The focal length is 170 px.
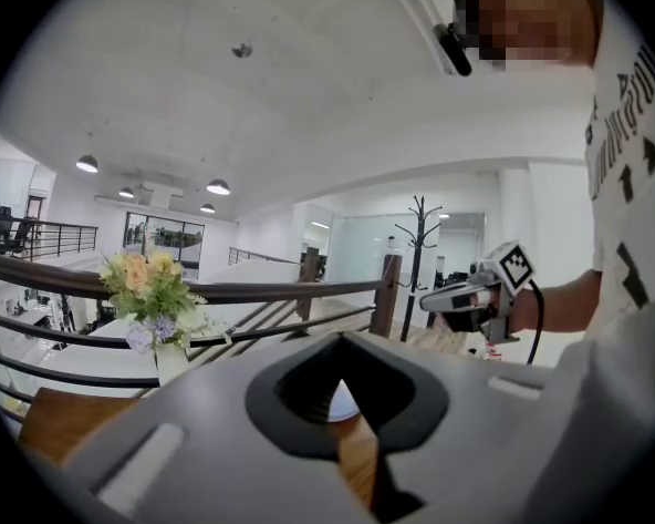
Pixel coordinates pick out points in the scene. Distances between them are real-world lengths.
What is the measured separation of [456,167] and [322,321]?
5.727 ft

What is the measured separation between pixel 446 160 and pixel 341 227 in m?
3.488

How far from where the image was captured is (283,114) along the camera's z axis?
2.333 meters

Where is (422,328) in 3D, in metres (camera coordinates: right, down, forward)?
(1.833, 1.329, 2.876)

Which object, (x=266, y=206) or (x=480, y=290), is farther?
(x=266, y=206)

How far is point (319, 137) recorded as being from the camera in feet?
8.016

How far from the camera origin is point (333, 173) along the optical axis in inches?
84.97

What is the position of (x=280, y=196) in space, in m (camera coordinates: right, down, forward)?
(-0.977, -1.335, 3.212)

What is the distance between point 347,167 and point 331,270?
9.367 ft

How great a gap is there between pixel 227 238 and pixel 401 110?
7103mm

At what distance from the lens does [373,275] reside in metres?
3.823

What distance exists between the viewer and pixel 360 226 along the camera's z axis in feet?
13.757

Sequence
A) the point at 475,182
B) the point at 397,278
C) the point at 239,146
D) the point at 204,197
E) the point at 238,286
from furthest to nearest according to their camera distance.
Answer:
the point at 204,197 → the point at 239,146 → the point at 475,182 → the point at 397,278 → the point at 238,286

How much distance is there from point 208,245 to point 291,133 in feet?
17.852

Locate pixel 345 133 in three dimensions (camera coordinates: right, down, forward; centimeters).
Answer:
(24.9, -187.3, 202.4)

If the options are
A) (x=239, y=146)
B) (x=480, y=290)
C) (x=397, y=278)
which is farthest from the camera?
(x=239, y=146)

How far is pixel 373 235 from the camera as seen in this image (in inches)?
153.80

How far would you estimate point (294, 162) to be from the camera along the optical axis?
9.618 feet

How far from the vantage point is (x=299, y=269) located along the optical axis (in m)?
2.646

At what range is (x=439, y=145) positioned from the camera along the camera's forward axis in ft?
3.812

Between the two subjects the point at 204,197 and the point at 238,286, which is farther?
the point at 204,197

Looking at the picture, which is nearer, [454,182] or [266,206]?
[454,182]

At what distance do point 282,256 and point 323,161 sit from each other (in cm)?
216.5
